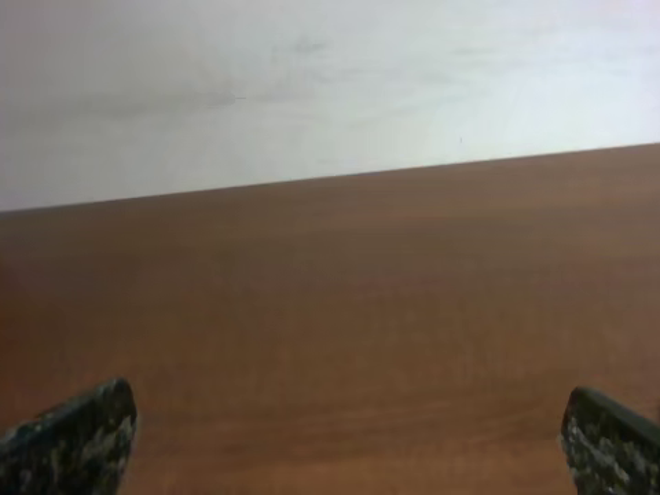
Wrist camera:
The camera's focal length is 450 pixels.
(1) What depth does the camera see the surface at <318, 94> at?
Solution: around 571 mm
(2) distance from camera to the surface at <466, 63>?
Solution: around 541 mm
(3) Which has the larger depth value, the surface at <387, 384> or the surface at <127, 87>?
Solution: the surface at <127, 87>
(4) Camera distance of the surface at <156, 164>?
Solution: around 633 mm
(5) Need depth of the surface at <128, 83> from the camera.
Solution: around 577 mm
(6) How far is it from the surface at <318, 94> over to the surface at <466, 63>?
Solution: around 189 mm
